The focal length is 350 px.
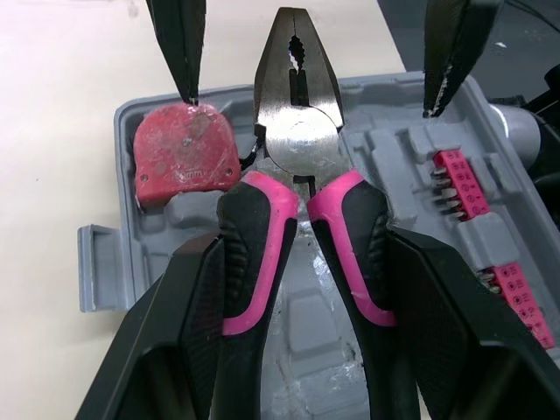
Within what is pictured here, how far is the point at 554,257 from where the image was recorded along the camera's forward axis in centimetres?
20.3

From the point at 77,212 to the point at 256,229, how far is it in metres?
0.150

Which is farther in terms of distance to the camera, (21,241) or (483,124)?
(483,124)

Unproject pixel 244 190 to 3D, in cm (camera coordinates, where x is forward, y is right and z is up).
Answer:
(9.6, -1.0, 0.6)

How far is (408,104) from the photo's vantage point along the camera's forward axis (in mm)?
241

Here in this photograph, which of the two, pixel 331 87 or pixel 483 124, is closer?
pixel 331 87

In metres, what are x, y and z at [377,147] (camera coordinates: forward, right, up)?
(0.215, 0.062, 0.040)

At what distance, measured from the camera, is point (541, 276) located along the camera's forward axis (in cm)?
20.6

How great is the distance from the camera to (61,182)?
0.201m

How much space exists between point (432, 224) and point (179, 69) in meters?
0.171

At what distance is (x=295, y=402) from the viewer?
0.168m

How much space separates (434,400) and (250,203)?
2.41 inches

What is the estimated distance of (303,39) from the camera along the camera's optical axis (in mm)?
113

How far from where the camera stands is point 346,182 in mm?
98

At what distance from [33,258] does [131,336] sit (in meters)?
0.163

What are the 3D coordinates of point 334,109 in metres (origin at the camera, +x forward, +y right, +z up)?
(0.109, 0.018, 0.032)

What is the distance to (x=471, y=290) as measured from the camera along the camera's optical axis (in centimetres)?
6.2

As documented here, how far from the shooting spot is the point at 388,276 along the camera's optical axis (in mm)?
85

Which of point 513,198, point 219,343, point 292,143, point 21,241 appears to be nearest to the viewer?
point 219,343

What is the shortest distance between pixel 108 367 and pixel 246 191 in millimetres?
54

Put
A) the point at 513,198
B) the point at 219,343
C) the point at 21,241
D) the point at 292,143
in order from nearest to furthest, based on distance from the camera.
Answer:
the point at 219,343 < the point at 292,143 < the point at 21,241 < the point at 513,198

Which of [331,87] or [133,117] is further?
[133,117]
